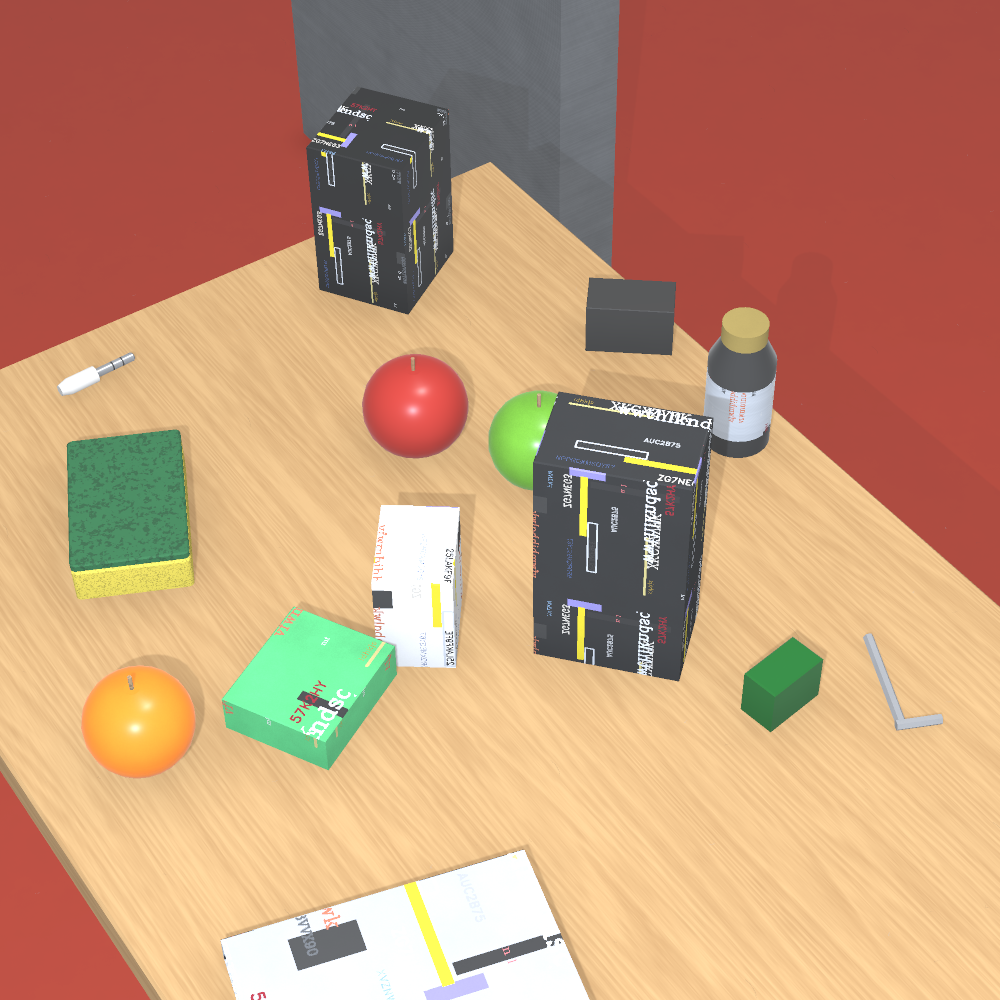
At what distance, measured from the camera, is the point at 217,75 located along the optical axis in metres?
3.34

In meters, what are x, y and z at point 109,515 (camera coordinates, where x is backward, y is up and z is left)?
(-1.356, -0.010, 0.244)

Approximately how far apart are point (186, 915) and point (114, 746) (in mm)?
104

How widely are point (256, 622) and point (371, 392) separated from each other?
0.17 m

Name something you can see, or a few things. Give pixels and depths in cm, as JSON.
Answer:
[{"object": "block", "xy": [781, 684], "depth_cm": 125.1}, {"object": "box", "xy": [381, 199], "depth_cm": 147.1}]

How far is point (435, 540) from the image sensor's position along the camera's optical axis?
4.194 ft

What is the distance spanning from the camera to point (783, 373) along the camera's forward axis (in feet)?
9.33

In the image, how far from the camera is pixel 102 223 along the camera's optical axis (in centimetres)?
308.4

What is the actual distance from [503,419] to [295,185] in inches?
71.99

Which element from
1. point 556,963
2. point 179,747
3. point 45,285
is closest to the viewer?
point 556,963

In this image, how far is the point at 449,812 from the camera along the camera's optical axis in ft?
4.04

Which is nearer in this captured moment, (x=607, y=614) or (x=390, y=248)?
(x=607, y=614)

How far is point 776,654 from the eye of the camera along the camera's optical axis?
126.7 cm

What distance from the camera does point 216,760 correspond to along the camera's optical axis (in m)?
1.26

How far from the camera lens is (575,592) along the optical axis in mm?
1265

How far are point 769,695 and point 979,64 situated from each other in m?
2.30

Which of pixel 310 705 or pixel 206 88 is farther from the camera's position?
pixel 206 88

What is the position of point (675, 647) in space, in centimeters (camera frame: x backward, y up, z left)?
(-127.6, -8.7, -10.3)
